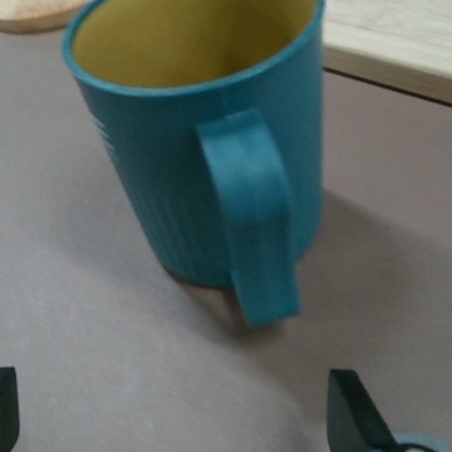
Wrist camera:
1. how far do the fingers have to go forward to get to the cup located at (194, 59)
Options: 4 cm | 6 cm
6 cm
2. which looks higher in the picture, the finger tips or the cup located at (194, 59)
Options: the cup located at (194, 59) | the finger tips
the cup located at (194, 59)
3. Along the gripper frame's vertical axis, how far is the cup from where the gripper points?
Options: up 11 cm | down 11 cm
up 11 cm
